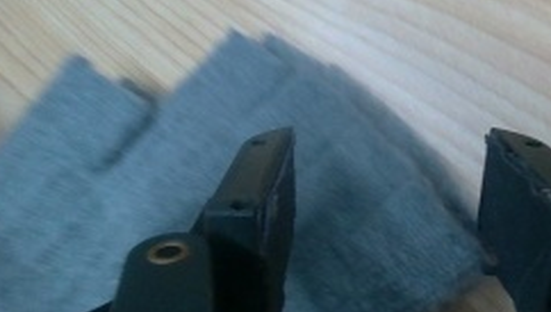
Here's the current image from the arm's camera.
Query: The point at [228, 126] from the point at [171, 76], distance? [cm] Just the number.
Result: 4.4
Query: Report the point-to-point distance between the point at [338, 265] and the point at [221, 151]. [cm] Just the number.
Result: 4.5
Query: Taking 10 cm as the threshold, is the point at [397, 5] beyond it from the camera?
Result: Yep
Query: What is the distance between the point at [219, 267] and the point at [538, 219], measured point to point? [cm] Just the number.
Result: 4.8
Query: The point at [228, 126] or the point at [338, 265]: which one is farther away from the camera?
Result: point at [228, 126]
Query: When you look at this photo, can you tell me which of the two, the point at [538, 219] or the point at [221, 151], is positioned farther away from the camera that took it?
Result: point at [221, 151]
